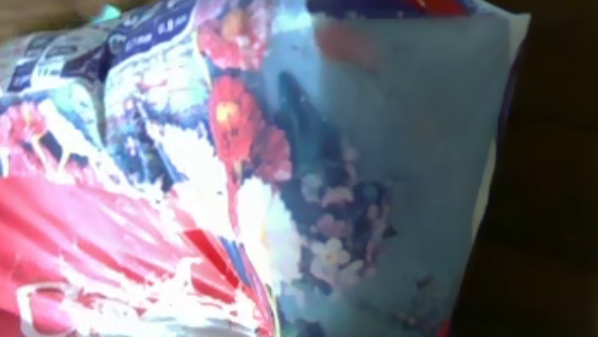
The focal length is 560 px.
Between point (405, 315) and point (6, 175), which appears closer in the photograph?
point (405, 315)

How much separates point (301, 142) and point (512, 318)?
8.6 cm

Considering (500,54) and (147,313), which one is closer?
(500,54)

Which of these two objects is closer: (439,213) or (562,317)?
(439,213)

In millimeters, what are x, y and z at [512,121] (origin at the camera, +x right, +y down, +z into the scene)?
(44, -10, 113)

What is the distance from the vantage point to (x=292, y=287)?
64 mm

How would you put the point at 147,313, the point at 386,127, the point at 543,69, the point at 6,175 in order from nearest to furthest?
the point at 386,127 < the point at 543,69 < the point at 147,313 < the point at 6,175

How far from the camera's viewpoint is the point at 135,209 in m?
0.13

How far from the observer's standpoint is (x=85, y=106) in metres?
0.14

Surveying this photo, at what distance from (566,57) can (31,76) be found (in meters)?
0.14

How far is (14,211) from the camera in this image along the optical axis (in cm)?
17.3

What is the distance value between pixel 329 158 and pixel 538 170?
68 mm

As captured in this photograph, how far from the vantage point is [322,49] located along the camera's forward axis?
0.06 meters

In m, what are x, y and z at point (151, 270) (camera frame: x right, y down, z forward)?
(-0.035, 0.024, 0.136)

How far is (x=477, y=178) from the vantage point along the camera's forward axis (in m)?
0.07

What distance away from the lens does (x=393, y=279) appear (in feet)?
0.21

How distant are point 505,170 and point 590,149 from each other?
1.8 centimetres

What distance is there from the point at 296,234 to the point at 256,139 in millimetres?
12

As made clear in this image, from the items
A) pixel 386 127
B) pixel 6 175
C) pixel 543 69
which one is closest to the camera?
pixel 386 127

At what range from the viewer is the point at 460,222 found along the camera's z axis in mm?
65

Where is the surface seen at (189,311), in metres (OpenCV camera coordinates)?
(-0.025, 0.033, 0.133)

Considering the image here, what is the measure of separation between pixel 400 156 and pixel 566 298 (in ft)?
0.25

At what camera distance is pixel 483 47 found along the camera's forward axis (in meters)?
0.06
